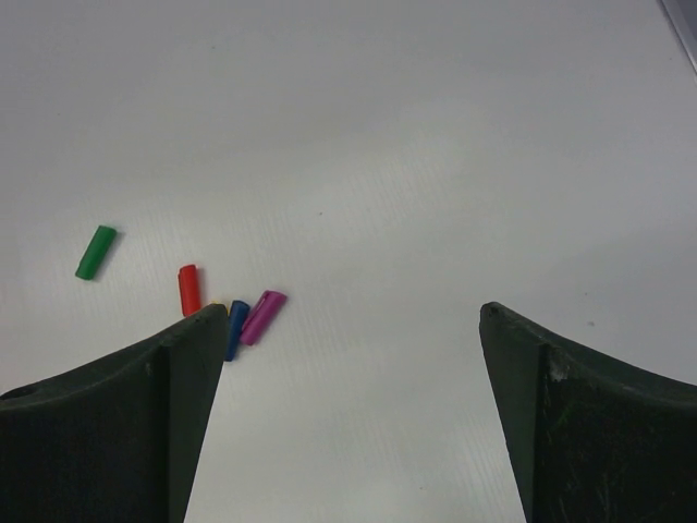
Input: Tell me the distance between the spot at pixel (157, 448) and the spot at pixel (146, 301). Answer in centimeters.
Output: approximately 23.3 cm
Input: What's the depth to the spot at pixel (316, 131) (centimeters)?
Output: approximately 32.1 cm
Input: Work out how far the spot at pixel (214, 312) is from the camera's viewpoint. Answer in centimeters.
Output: approximately 13.8 cm
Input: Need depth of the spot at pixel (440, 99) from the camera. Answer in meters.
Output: approximately 0.320 m
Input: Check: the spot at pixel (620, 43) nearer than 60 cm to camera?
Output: yes
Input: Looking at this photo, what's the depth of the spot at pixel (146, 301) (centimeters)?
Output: approximately 30.6 cm
